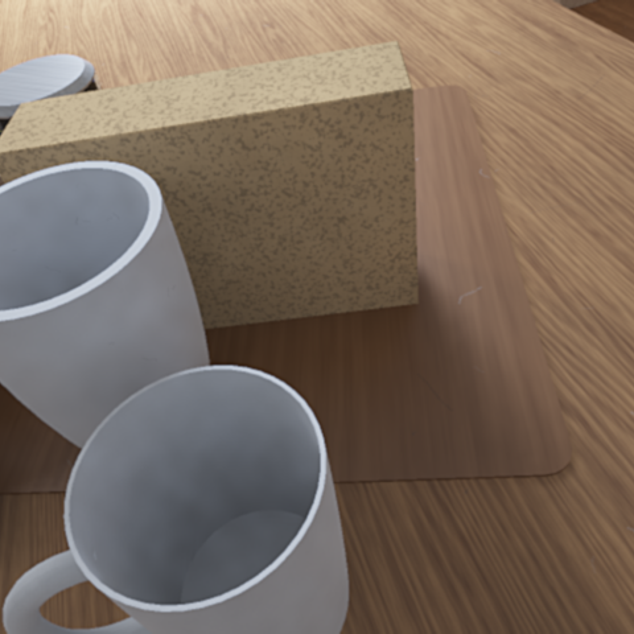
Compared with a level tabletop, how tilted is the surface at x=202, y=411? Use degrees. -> 89
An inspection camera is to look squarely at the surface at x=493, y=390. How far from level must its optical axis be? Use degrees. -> 90
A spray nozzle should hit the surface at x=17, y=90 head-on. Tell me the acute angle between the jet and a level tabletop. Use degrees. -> 90
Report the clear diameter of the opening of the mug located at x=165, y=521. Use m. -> 0.07
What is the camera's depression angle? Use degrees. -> 46
